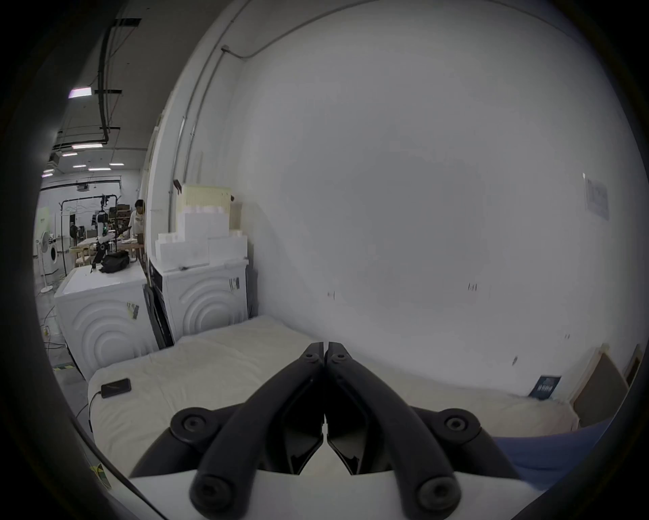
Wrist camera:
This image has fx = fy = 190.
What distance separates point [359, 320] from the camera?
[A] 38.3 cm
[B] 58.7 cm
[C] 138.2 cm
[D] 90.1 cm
D
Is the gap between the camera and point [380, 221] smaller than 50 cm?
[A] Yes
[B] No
B
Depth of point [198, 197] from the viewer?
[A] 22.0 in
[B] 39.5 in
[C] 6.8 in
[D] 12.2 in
B
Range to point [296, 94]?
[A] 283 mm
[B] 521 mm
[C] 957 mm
C
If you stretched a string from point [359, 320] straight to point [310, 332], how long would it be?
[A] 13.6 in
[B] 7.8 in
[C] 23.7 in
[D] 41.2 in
A
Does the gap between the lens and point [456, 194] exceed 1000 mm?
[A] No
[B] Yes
A
